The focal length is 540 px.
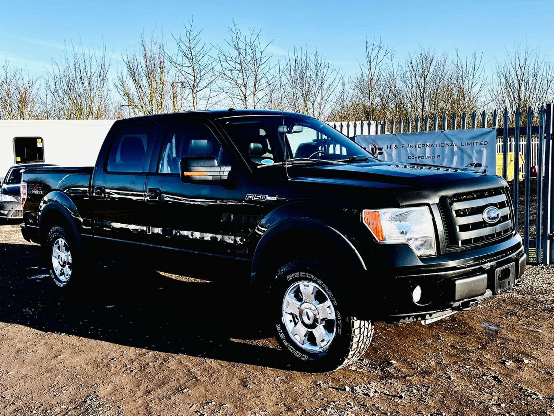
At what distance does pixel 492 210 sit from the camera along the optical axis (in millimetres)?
3939

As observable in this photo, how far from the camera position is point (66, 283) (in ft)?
21.1

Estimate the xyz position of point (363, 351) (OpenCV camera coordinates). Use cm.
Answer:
(61, 102, 385)

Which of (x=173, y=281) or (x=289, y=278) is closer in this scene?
(x=289, y=278)

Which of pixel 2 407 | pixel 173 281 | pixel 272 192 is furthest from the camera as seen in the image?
pixel 173 281

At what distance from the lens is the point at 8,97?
29.5 metres

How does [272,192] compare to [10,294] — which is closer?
[272,192]

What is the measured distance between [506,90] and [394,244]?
21.6 meters

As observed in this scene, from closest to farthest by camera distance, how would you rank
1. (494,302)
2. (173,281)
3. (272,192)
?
(272,192), (494,302), (173,281)

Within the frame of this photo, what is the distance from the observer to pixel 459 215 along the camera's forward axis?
3.72 meters

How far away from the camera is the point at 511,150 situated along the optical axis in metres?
12.6

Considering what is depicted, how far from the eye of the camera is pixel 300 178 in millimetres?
4090

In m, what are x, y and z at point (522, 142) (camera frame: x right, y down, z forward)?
(4.58, -1.22, 10.08)

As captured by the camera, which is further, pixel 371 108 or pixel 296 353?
pixel 371 108

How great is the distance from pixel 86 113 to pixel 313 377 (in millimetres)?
25561

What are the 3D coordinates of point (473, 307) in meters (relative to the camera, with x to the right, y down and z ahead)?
(1.92, 0.98, 5.29)

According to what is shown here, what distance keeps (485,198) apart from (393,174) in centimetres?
70

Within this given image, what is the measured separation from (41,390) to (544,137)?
656 centimetres

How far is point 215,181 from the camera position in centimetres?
441

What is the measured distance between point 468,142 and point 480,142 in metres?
0.20

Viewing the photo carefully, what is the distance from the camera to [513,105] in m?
22.3

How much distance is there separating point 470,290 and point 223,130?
239cm

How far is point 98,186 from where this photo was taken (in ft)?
19.0
